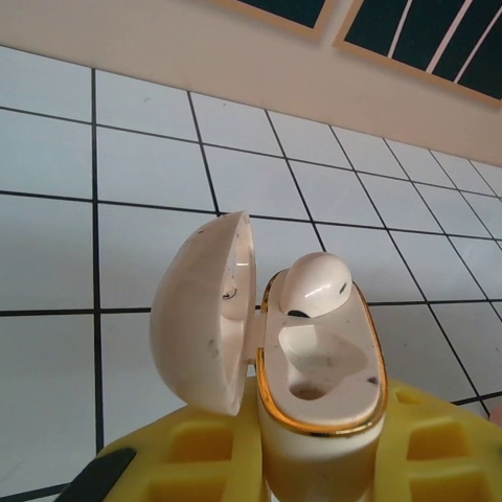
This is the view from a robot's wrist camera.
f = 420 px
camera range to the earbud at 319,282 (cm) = 8.6
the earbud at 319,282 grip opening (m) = 0.014
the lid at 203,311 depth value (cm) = 6.2
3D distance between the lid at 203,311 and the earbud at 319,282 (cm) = 3.0
